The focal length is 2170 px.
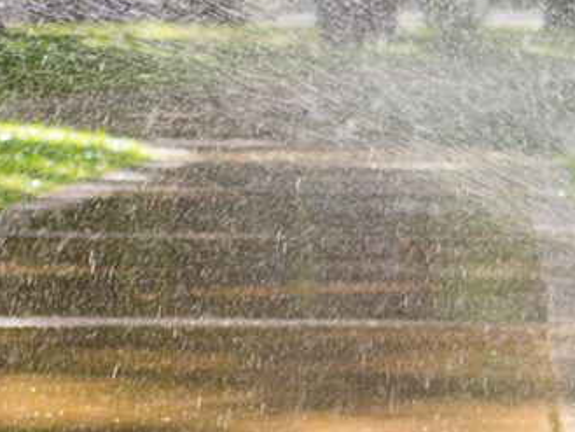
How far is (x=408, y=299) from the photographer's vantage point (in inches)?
318

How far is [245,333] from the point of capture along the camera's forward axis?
7321mm

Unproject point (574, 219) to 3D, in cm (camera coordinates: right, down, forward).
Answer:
(151, 2, 1142)

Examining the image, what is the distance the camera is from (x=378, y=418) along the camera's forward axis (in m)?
5.80

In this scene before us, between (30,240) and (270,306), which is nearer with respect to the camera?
(270,306)

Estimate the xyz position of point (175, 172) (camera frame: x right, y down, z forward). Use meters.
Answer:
(-0.73, -0.28, 14.30)

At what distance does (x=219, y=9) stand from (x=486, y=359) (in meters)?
27.9

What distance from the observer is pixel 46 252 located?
31.9ft

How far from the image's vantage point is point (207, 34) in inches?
1337

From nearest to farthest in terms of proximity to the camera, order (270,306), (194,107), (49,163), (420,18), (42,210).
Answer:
(270,306)
(42,210)
(49,163)
(194,107)
(420,18)

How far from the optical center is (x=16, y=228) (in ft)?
35.6

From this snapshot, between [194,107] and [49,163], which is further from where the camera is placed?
[194,107]

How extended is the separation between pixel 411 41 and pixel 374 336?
24.5 meters

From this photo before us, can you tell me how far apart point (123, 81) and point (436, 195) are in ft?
44.2

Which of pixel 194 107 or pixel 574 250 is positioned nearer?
pixel 574 250

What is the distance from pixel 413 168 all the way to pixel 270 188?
1963mm

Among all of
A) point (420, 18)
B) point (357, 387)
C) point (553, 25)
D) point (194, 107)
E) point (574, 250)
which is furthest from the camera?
point (420, 18)

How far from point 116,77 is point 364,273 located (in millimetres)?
17511

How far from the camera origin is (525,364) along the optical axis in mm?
6628

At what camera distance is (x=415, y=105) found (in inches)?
890

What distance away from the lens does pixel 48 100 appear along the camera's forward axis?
21.7 metres

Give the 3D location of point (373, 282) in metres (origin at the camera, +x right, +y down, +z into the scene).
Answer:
(0.34, 0.26, 8.54)

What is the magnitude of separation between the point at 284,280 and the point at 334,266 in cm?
48
